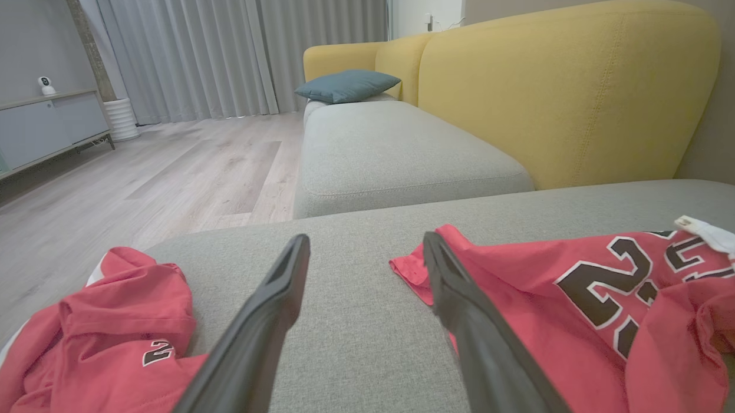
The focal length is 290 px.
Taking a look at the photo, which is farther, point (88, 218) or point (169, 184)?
point (169, 184)

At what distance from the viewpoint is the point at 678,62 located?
0.53 meters

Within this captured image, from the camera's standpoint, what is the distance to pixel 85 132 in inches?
84.80

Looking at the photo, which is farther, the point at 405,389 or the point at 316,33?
the point at 316,33

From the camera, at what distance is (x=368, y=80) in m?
1.71

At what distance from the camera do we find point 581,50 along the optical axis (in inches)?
22.82

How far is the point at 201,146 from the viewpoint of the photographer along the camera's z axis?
235.4cm

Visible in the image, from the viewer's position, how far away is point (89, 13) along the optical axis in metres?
2.68

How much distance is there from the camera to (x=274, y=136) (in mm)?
2543

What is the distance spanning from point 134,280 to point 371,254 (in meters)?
0.23

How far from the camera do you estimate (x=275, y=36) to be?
326.7 centimetres

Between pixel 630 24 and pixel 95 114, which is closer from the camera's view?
pixel 630 24

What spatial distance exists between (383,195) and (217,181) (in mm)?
1349

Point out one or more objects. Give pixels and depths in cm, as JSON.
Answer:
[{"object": "blue pillow", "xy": [347, 86], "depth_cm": 163.6}, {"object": "yellow backrest", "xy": [565, 86], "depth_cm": 61.8}]

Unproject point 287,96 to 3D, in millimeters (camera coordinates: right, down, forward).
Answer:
(-980, -1346, 3550)

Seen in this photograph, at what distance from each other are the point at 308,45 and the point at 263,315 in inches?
151.40

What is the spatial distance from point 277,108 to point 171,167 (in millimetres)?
1906

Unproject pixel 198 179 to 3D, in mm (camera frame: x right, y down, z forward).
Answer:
(-993, -160, 1682)
